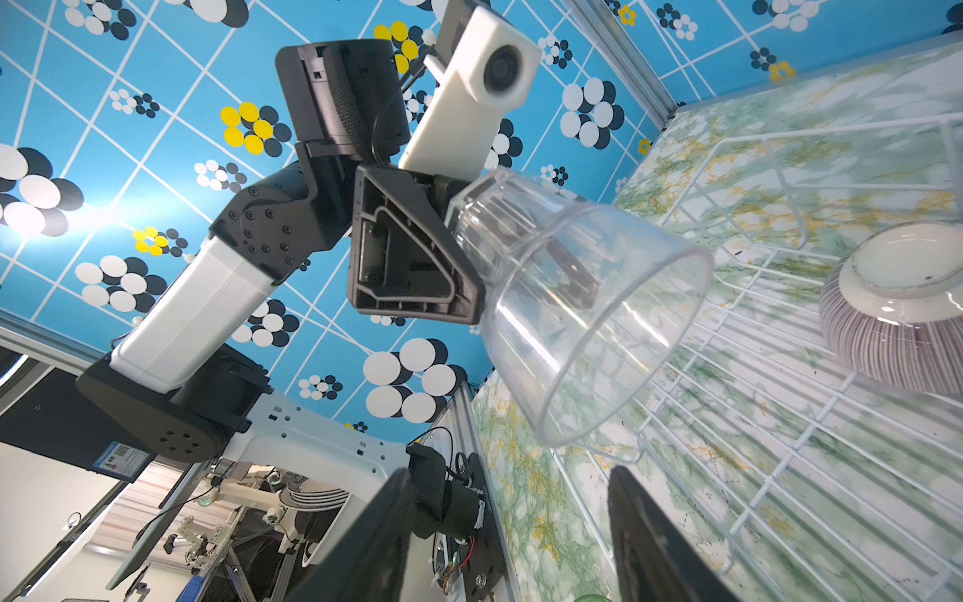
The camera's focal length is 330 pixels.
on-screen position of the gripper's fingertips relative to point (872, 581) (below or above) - above
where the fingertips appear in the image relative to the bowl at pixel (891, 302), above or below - below
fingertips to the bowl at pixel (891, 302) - 25.9 cm
